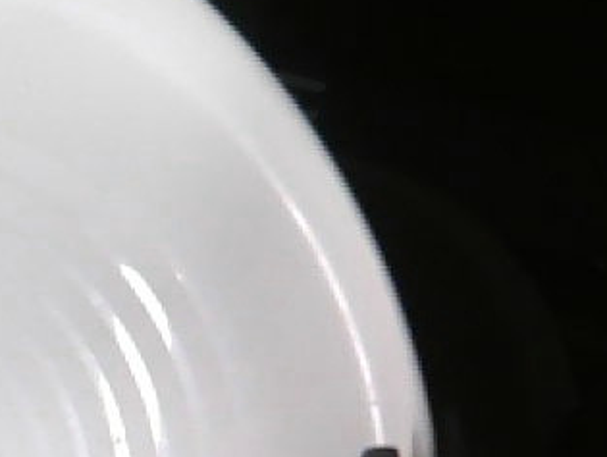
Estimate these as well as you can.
**Question:** How much distance separates the camera from the spot at pixel (147, 39), in centimeters?
**Answer:** approx. 12.7 centimetres

**Question:** What distance separates the spot at pixel (401, 257) from the camera, in centimeters?
**Answer:** approx. 17.8 centimetres

**Question:** Say which is more distant from the camera: the spot at pixel (74, 153) or the spot at pixel (376, 130).
**Answer:** the spot at pixel (376, 130)

